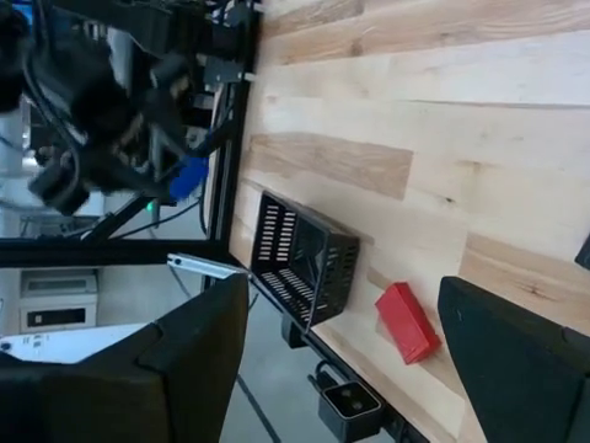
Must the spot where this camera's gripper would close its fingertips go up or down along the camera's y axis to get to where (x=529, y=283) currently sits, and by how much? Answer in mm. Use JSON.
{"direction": "down", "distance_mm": 22}

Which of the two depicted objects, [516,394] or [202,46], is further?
[202,46]

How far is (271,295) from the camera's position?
49.9cm

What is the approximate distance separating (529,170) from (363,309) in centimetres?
21.0

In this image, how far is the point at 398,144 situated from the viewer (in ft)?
1.22

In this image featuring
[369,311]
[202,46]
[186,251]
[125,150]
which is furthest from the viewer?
[186,251]

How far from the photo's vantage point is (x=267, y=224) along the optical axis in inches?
20.25

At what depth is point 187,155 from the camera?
0.37m

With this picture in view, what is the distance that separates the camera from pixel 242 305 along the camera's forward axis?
9.7cm

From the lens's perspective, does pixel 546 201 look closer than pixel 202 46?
Yes

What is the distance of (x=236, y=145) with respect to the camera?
709 mm

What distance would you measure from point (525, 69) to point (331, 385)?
0.33 metres

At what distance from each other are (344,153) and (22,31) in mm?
324

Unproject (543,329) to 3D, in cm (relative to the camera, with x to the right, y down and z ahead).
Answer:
(4.6, 2.0, 7.2)

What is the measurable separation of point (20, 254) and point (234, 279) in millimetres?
626

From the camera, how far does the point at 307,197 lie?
51.0cm

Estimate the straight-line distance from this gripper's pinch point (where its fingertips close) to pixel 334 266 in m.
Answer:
0.30

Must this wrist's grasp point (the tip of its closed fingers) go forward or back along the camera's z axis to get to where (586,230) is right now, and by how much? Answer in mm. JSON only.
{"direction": "forward", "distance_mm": 123}

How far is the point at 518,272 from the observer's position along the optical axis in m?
0.27

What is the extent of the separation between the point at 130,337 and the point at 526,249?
26.8 cm

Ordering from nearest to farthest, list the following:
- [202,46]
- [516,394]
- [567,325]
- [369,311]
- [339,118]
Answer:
[516,394]
[567,325]
[369,311]
[339,118]
[202,46]

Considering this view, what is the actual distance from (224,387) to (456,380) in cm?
27.7

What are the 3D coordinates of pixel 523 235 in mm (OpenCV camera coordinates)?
(156, 10, 266)

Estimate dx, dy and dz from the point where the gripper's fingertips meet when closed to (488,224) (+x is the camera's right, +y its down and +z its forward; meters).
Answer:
(0.129, -0.017, 0.180)

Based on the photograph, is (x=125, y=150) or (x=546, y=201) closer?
(x=546, y=201)

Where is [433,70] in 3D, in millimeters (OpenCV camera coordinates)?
(119, -130, 340)

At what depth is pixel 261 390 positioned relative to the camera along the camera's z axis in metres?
2.54
